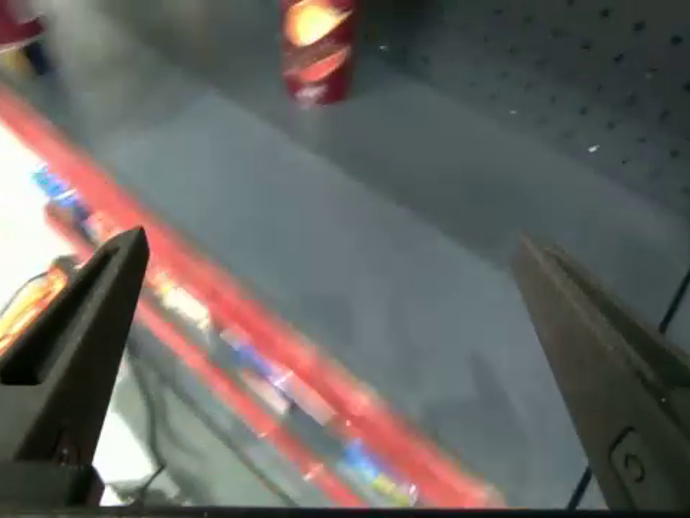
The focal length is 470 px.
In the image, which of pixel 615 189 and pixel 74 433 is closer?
pixel 74 433

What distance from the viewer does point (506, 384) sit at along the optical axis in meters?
0.331

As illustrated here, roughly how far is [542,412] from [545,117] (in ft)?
0.859

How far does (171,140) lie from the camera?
16.89 inches

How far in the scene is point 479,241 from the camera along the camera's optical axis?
0.391m

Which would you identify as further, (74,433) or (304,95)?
(304,95)

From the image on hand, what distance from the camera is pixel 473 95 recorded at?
1.535ft

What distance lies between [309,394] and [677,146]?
345 millimetres

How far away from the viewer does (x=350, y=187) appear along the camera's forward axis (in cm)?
41.1

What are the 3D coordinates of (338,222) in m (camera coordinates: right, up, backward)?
(-0.007, 0.030, -0.390)

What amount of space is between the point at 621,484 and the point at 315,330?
26.0 centimetres

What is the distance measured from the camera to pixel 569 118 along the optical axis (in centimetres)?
43.0

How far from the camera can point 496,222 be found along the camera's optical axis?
403mm

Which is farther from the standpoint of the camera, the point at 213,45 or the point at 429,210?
the point at 213,45

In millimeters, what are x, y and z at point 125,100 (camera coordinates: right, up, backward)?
(-223, 161, -456)

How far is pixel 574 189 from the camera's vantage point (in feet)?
1.413

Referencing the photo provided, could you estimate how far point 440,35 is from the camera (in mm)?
452

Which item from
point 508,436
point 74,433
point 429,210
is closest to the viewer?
point 74,433

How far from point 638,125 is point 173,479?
1.125 m

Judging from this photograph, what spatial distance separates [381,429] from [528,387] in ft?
0.340

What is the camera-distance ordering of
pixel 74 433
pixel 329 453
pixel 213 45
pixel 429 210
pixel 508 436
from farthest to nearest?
pixel 329 453 > pixel 213 45 > pixel 429 210 > pixel 508 436 > pixel 74 433

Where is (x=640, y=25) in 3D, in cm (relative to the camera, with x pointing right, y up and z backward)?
(21.0, 16.8, -35.8)

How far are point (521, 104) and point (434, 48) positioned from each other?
97 mm
